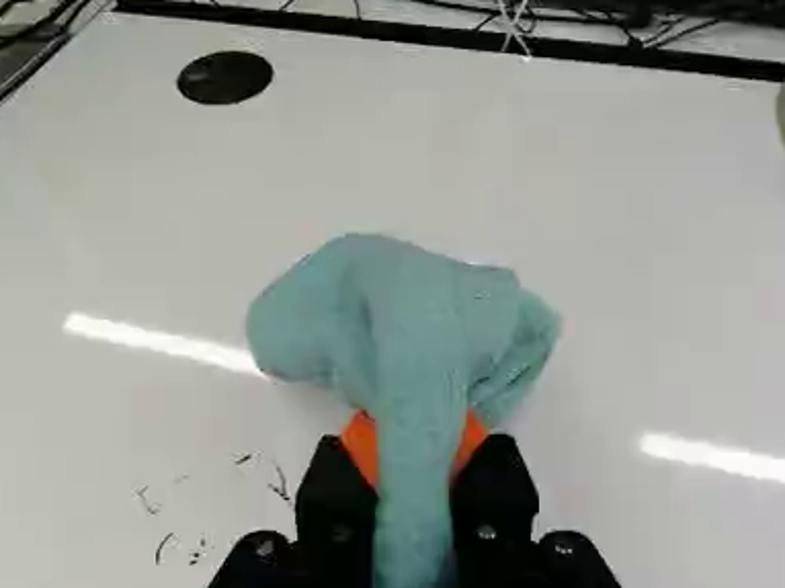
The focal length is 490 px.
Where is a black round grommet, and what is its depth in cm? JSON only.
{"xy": [224, 78], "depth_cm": 46.4}
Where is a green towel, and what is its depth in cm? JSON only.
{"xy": [402, 330], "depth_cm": 14.3}
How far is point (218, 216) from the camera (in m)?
0.371
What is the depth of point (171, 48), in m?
0.494
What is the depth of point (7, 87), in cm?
52.3
